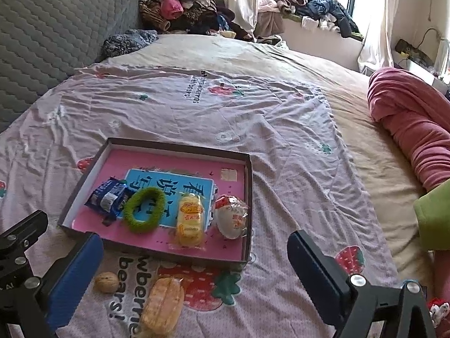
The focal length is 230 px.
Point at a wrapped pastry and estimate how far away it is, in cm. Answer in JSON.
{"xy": [163, 305], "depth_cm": 24.1}
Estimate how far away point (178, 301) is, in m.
0.253
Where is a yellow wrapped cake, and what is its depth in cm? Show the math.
Location: (189, 218)
Endpoints: (176, 219), (204, 219)
Size in pixels = 204 - 176 = 28 px
Actual size: about 4.1 cm
Depth = focal length * actual size / size in pixels = 230 * 4.1 / 28 = 33.7 cm
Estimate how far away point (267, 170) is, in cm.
44.5
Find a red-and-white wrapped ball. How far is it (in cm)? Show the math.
Location: (232, 216)
Endpoints: (231, 195), (231, 239)
Size in pixels = 239 - 195 = 44 px
Actual size: about 6.5 cm
Depth = focal length * actual size / size in pixels = 230 * 6.5 / 44 = 34.0 cm
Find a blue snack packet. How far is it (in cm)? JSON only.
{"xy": [108, 198], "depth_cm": 35.5}
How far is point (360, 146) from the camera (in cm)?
53.8
